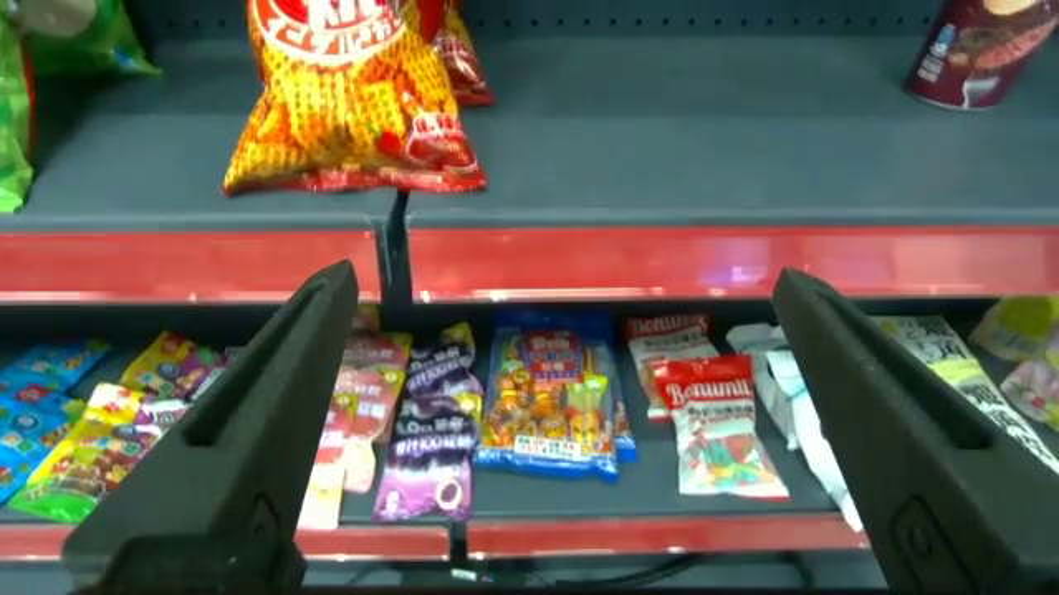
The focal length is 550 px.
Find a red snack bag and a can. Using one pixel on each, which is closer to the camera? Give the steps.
Red snack bag: at (704, 385), depth ≈ 63.8 cm
Can: at (987, 35), depth ≈ 35.9 cm
Comparison: 35.9 < 63.8
Closer to the camera: can
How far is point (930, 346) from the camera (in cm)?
71.0
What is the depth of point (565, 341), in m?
0.678
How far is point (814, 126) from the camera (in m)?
0.367
